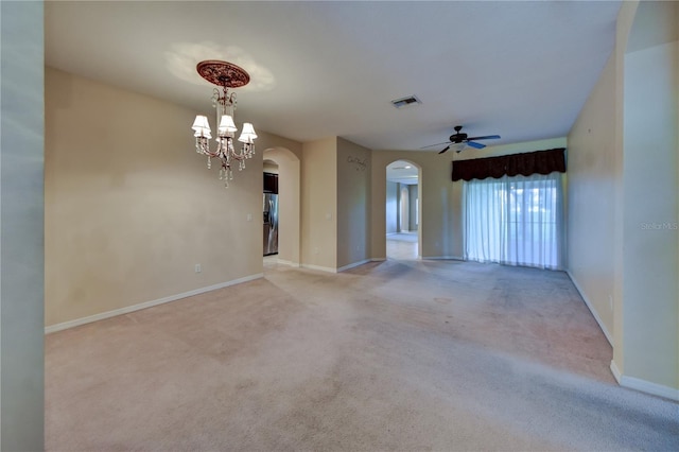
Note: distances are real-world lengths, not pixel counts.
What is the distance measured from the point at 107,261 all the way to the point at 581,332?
204 inches

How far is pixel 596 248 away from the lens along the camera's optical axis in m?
3.12

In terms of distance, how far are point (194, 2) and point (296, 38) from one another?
0.76m

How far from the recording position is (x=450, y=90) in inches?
132

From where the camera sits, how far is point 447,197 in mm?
6887

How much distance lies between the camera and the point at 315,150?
5727 millimetres

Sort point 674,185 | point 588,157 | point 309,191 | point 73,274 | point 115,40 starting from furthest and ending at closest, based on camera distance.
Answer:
point 309,191, point 588,157, point 73,274, point 115,40, point 674,185

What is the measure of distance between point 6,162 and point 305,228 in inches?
214

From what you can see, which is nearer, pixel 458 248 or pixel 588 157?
pixel 588 157

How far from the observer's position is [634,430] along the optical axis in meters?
1.57

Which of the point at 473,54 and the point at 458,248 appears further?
the point at 458,248

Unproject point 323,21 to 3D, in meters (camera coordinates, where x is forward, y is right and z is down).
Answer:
(2.14, -0.13, -1.58)

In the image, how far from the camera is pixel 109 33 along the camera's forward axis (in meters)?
2.27

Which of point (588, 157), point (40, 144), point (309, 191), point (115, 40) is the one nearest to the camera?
point (40, 144)

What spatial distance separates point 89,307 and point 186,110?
2.71 meters

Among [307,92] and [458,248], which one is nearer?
[307,92]

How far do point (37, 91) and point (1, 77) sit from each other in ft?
0.17

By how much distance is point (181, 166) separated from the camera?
3857mm

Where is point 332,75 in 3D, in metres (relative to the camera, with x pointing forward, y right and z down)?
(2.97, -0.07, -1.61)

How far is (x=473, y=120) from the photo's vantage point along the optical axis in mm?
4414

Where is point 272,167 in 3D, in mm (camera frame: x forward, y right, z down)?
(7684, -1862, -1628)

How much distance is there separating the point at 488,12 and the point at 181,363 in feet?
11.8

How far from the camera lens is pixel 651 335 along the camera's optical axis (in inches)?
74.0
